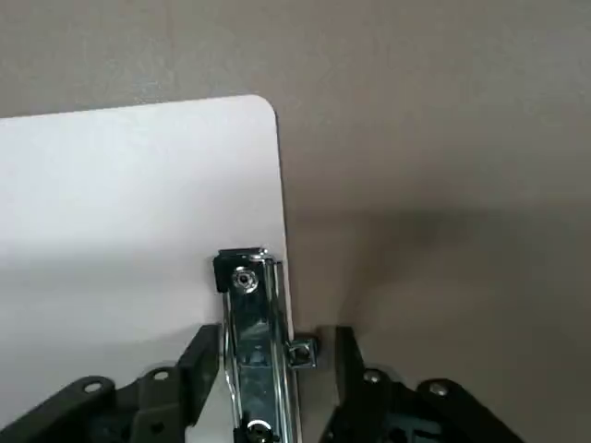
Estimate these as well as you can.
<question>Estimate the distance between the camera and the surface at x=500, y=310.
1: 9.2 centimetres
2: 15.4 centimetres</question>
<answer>2</answer>
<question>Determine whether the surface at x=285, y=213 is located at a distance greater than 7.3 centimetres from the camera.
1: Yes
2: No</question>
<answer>1</answer>
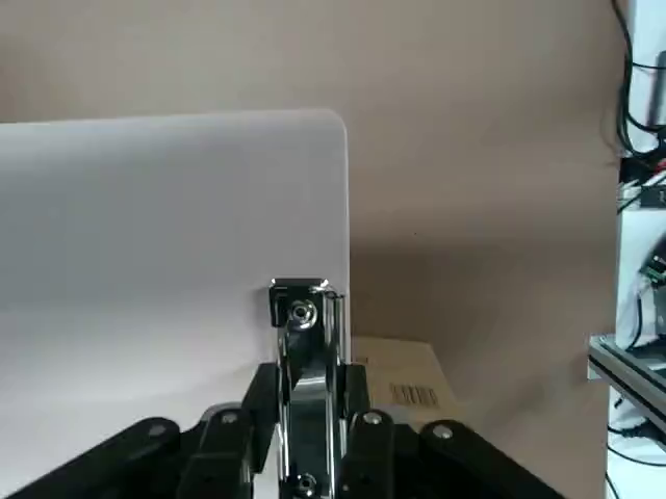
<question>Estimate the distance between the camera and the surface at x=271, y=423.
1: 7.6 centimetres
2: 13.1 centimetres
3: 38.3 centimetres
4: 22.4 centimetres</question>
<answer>2</answer>
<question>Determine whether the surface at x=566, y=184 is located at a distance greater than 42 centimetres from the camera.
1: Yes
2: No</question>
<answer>1</answer>
